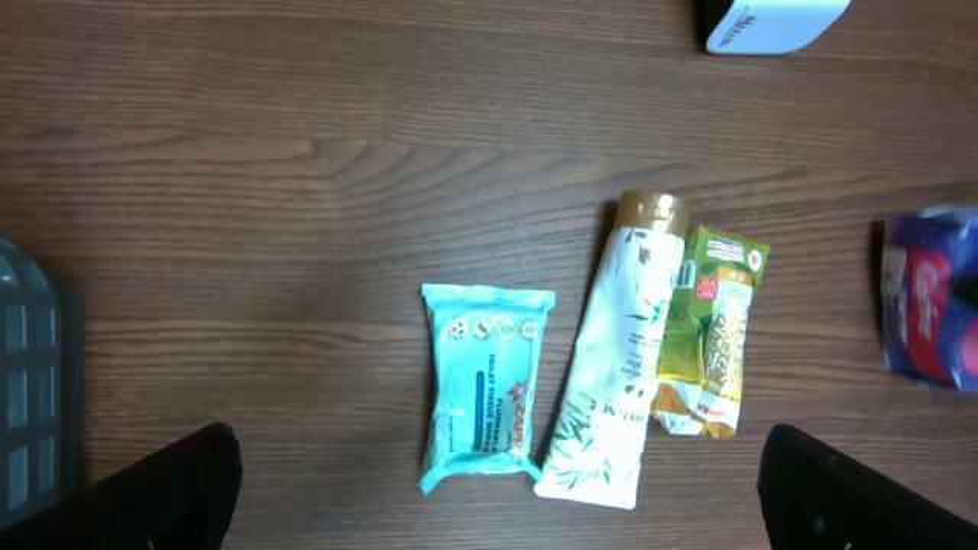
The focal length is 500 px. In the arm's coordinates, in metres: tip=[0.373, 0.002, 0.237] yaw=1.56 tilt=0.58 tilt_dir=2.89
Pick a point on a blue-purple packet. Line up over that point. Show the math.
Blue-purple packet: pixel (928, 287)
Spot straight below the gripper: (435, 365)
Gap right in the picture ≈ 0.337 m
Gap up in the picture ≈ 0.054 m
Picture right, in the arm's axes = (cos(yaw), sin(yaw)) = (cos(1.56), sin(1.56)) = (0.011, 1.000)
Picture up, in the arm's axes = (-sin(yaw), cos(yaw)) = (-1.000, 0.011)
Move = gap right × picture right + gap up × picture up = 0.337 × (0.011, 1.000) + 0.054 × (-1.000, 0.011) = (-0.050, 0.338) m
Goal = tip + move = (0.373, 0.002) + (-0.050, 0.338) = (0.323, 0.340) m
Length of the move = √((-0.050)² + 0.338²) = 0.342 m
Lined up before moving (within 0.02 m)? 0.342 ≥ 0.02, so no
